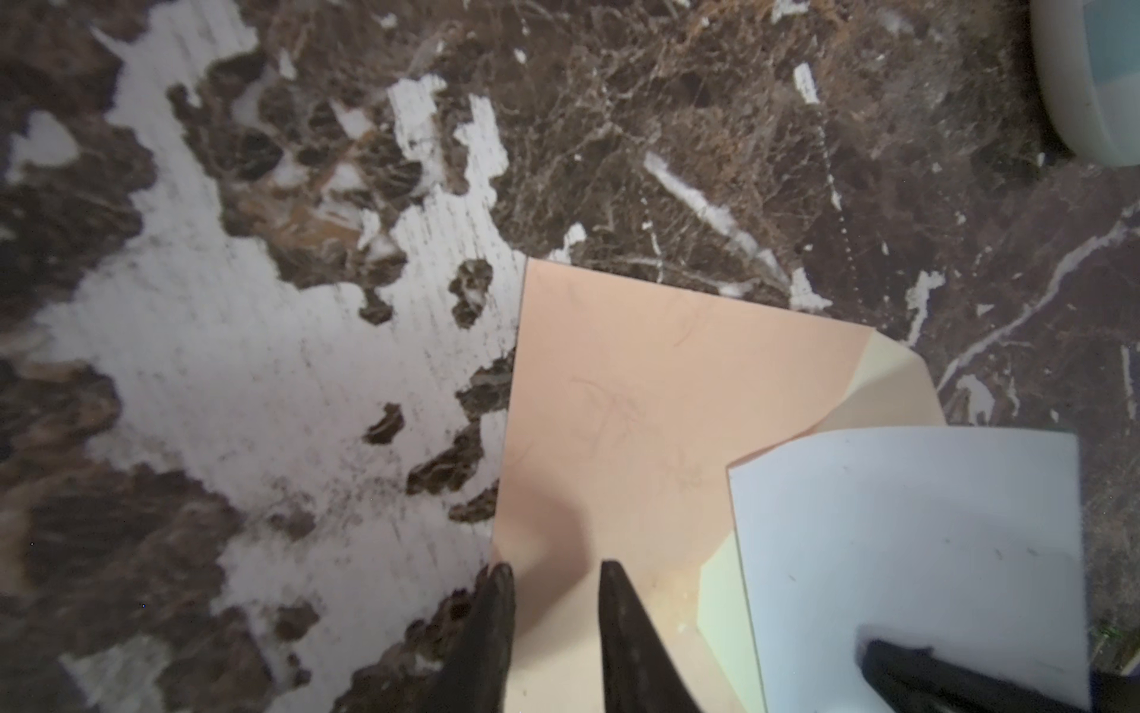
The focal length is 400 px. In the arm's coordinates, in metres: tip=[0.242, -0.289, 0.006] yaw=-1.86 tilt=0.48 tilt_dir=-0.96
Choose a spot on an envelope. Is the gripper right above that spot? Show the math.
Envelope: at (667, 382)
Spot straight below the gripper: (542, 568)
Offset right in the picture ≈ 0.034 m
Offset up in the picture ≈ 0.043 m
Picture right, in the arm's axes = (cos(yaw), sin(yaw)) = (cos(-1.86), sin(-1.86)) = (-0.285, -0.958)
Picture up, in the arm's axes = (-sin(yaw), cos(yaw)) = (0.958, -0.285)
Move = offset right * picture right + offset up * picture up = 0.034 * (-0.285, -0.958) + 0.043 * (0.958, -0.285) = (0.032, -0.045) m
Goal = tip + move = (0.242, -0.289) + (0.032, -0.045) = (0.274, -0.334) m
Distance to move = sqrt(0.032^2 + (-0.045)^2) = 0.055 m
Lined up (within 0.02 m)? 0.055 >= 0.02, so no
